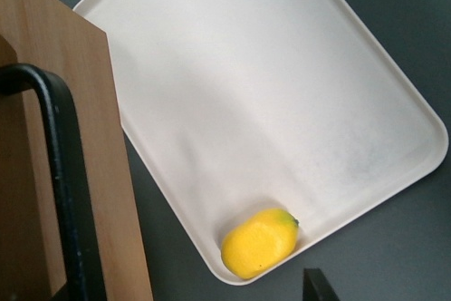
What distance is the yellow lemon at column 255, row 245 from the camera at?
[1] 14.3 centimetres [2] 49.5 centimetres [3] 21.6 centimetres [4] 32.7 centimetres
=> 4
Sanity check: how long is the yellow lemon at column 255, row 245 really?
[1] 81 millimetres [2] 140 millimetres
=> 1
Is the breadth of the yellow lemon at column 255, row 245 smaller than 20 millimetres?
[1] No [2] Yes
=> 1
